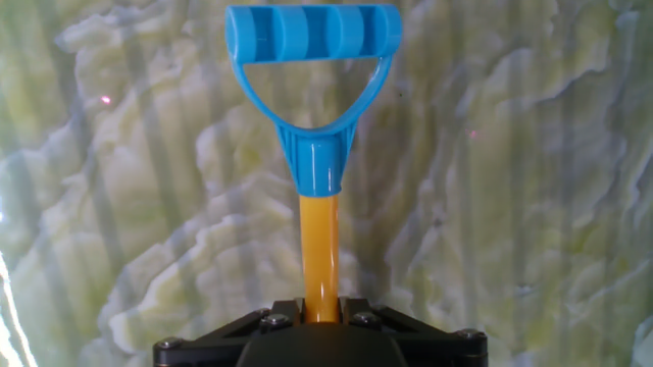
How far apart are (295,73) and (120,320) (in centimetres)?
19.9

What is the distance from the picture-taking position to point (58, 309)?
29.8cm

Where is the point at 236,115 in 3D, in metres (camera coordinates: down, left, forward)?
(-0.039, 0.058, 0.287)

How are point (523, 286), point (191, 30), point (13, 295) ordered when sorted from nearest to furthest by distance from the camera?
1. point (191, 30)
2. point (13, 295)
3. point (523, 286)

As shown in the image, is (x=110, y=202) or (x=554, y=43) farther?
(x=554, y=43)

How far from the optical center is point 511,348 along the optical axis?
0.372 meters

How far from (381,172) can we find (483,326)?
15.4cm

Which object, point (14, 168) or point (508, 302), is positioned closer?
point (14, 168)

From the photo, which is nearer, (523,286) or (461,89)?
(461,89)

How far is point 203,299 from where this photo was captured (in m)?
0.315

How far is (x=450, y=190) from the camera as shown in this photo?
0.327 meters

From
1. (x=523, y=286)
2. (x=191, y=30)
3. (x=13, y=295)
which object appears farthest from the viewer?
(x=523, y=286)

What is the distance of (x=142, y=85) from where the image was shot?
0.273m

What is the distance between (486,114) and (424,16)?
7.9 cm

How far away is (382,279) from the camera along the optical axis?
0.335 metres

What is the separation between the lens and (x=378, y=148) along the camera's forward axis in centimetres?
30.9

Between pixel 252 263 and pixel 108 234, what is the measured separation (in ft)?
0.303

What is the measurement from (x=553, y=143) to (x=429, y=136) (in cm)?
9.4

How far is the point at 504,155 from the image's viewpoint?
327 millimetres

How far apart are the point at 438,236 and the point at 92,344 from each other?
248mm

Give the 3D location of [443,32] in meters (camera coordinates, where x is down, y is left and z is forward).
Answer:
(-0.094, -0.073, 0.296)

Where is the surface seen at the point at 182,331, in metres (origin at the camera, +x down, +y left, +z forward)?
(0.105, 0.101, 0.317)

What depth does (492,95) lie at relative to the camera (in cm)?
31.3
